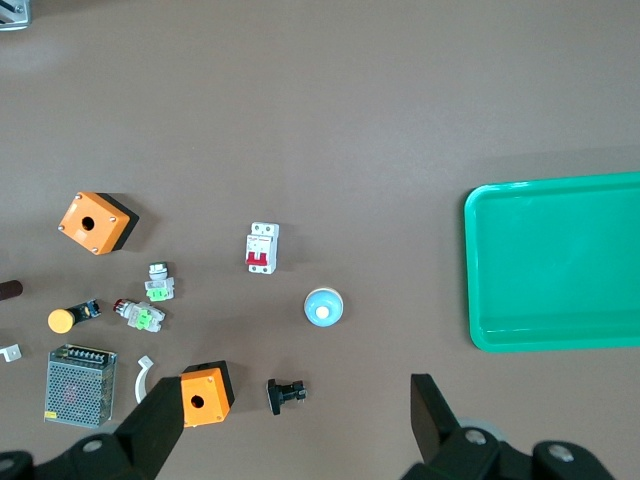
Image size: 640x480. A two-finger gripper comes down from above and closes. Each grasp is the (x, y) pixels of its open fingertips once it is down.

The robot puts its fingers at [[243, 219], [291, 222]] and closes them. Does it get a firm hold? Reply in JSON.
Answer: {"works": false, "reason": "misses"}

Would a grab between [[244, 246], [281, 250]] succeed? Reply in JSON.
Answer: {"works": true}

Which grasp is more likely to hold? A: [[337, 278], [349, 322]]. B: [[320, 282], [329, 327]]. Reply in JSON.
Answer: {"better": "B", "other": "slips"}

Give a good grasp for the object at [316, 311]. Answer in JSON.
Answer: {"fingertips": [[300, 298], [347, 312]]}

